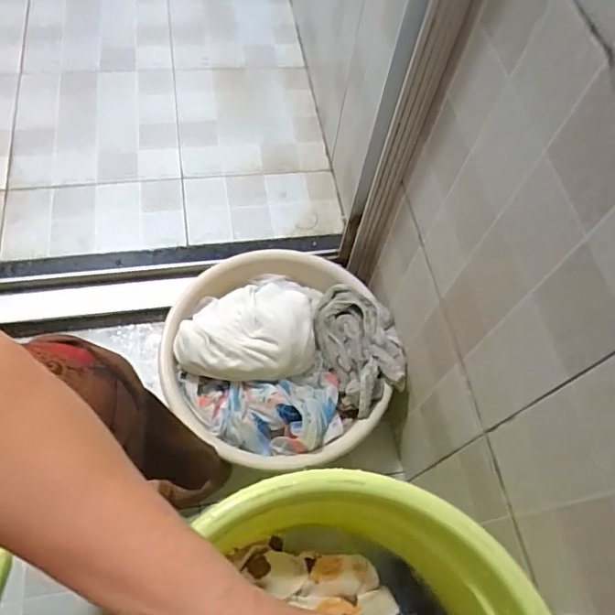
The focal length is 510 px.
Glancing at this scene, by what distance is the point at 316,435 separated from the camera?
64.5 cm

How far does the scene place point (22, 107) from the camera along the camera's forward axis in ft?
3.144

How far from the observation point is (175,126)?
988 mm

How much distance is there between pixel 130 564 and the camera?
0.255 metres

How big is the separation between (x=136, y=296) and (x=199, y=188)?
242 millimetres

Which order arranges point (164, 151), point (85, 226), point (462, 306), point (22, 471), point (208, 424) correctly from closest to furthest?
point (22, 471) < point (462, 306) < point (208, 424) < point (85, 226) < point (164, 151)

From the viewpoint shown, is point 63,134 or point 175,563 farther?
point 63,134

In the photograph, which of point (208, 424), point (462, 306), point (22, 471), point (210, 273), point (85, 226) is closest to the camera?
point (22, 471)

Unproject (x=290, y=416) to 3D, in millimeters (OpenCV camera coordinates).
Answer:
(-22, 140, 655)

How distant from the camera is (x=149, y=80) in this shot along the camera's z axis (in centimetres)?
106.0

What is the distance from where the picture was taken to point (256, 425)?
65.7 centimetres

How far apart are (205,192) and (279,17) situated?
0.517 metres

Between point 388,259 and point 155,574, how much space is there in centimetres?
53.6

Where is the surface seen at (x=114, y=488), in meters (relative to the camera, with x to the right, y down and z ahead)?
(-0.100, 0.094, 0.264)

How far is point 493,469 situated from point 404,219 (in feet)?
1.066

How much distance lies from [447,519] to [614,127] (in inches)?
12.50

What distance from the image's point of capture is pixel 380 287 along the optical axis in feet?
2.443

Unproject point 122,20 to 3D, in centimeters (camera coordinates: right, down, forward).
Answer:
(-41.9, -64.8, 115.2)

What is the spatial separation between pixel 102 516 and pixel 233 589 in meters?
0.077

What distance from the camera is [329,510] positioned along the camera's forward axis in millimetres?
486

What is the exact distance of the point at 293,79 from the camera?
3.704 ft

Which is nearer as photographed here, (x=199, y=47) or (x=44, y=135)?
(x=44, y=135)

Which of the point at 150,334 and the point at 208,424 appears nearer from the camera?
the point at 208,424
